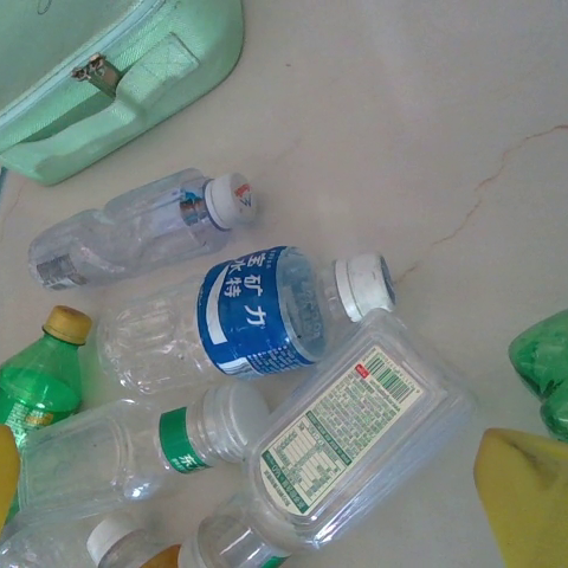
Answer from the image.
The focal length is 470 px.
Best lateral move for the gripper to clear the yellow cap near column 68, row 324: right.
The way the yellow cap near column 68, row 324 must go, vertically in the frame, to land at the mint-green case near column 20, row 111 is up.
